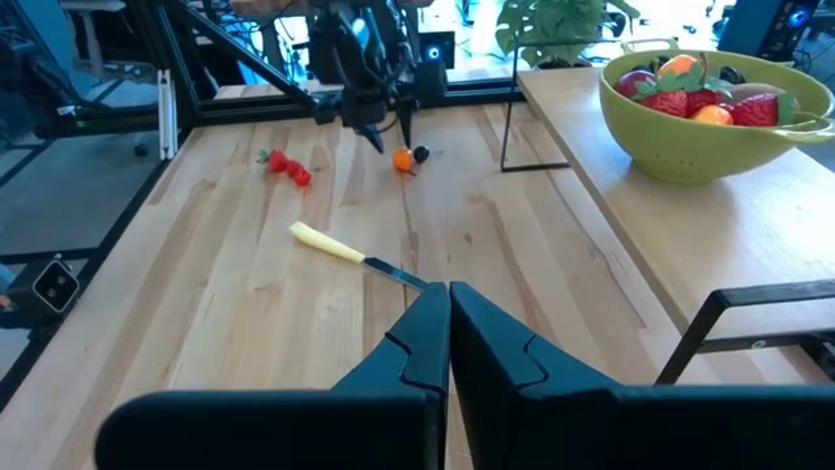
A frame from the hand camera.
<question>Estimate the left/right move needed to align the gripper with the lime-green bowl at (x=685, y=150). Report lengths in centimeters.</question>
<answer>right: 17.7</answer>
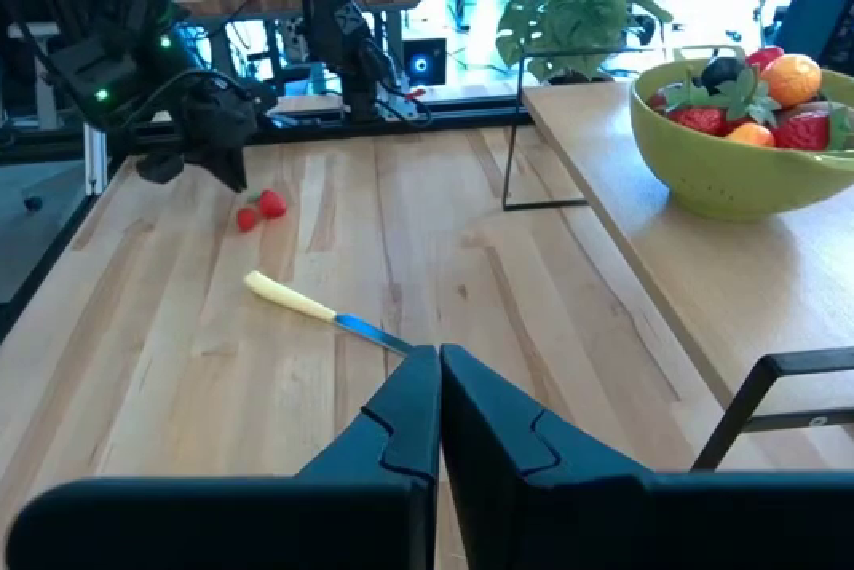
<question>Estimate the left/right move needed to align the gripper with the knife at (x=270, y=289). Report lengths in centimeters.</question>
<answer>left: 13.7</answer>
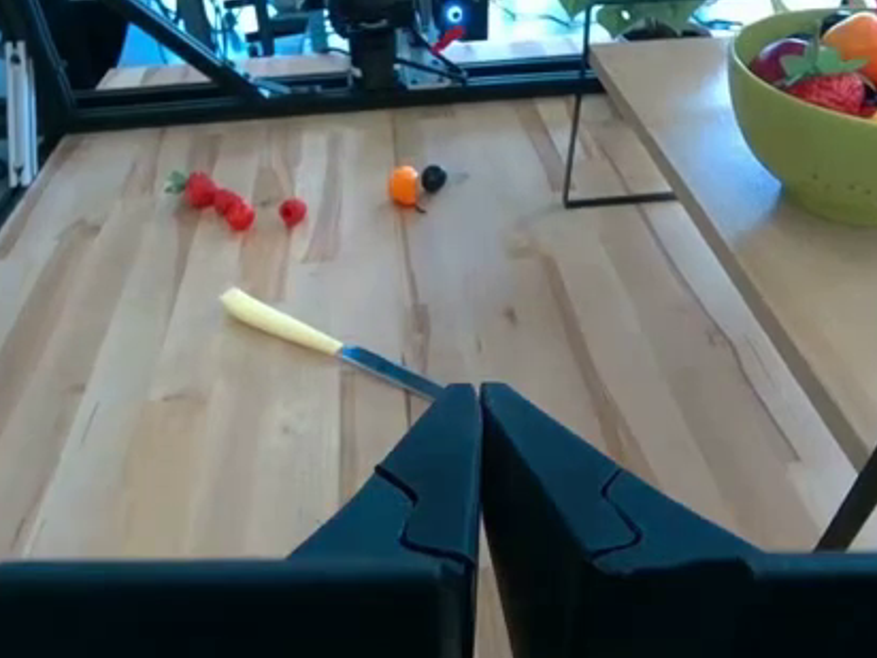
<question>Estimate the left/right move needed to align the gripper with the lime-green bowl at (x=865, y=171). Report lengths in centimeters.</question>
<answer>right: 17.7</answer>
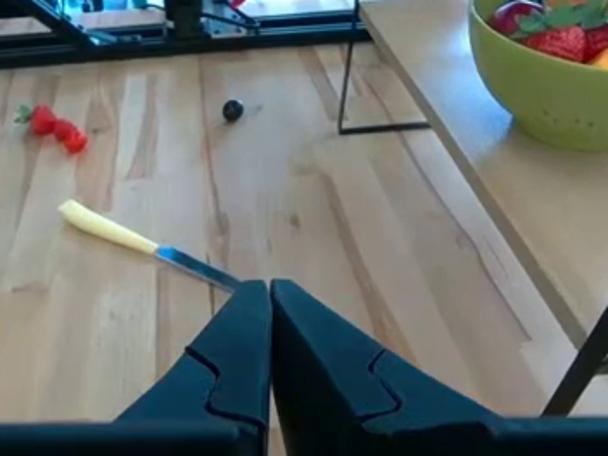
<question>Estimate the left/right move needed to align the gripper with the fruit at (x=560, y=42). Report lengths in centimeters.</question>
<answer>right: 17.1</answer>
